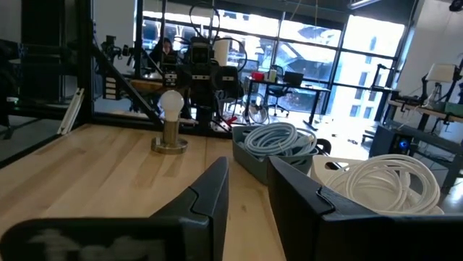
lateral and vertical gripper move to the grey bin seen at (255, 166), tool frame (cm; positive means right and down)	[5, 21]
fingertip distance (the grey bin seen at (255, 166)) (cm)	43
